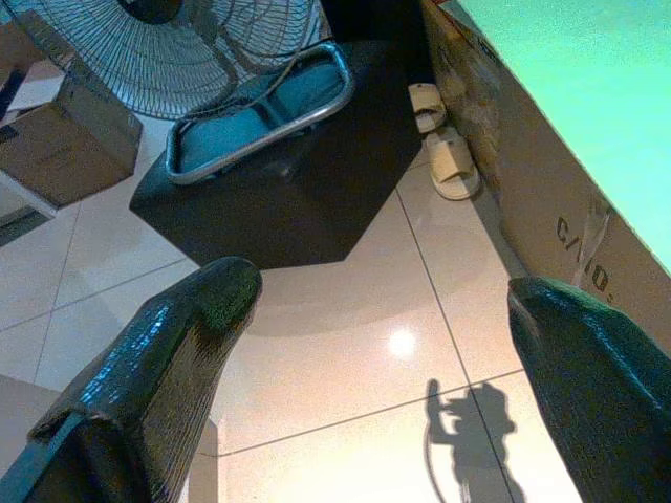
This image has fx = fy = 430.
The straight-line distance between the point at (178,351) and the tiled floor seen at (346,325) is 33.4 inches.
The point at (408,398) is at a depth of 31.3 inches.
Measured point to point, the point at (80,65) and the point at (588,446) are 33.3 inches apart.
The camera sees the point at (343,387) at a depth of 33.3 inches.
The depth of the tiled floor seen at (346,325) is 35.5 inches.
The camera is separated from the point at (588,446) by 2.9 inches.
